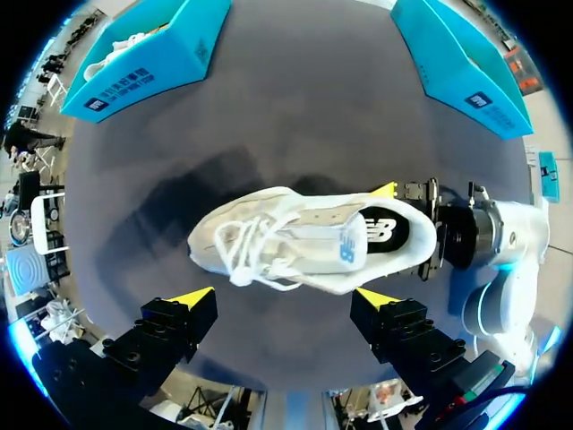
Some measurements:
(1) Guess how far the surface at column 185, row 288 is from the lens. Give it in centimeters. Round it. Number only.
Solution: 28
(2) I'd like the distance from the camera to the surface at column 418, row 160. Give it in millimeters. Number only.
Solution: 242
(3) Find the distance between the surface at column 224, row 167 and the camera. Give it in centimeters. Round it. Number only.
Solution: 26
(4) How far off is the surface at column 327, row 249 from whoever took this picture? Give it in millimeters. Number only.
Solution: 164
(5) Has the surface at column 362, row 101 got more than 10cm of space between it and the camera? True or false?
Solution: true
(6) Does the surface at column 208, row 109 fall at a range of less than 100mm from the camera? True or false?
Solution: false
